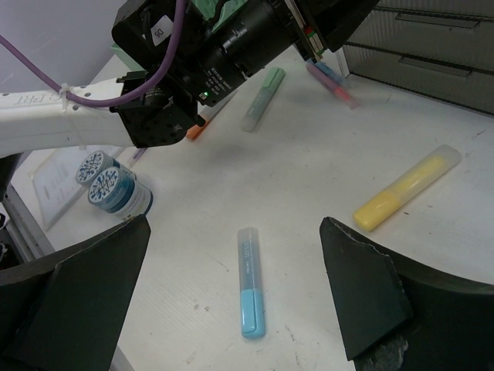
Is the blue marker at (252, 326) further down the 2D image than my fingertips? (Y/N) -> Y
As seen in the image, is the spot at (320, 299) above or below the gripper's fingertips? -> Below
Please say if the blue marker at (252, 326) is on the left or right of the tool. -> Right
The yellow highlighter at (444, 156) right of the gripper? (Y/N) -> Y
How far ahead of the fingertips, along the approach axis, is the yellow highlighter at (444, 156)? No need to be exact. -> 5 inches
